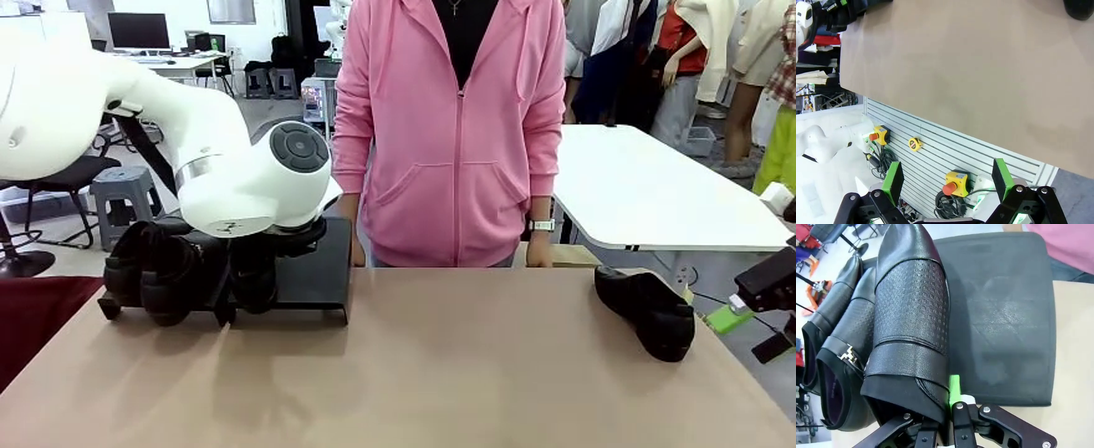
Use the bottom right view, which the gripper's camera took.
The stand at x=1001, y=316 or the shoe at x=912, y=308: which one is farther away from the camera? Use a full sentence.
Between the shoe at x=912, y=308 and the stand at x=1001, y=316, the one that lies farther from the camera is the stand.

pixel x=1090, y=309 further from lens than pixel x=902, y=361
Yes

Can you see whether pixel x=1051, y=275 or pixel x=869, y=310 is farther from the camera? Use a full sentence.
Of pixel x=1051, y=275 and pixel x=869, y=310, the one sitting further away is pixel x=869, y=310.

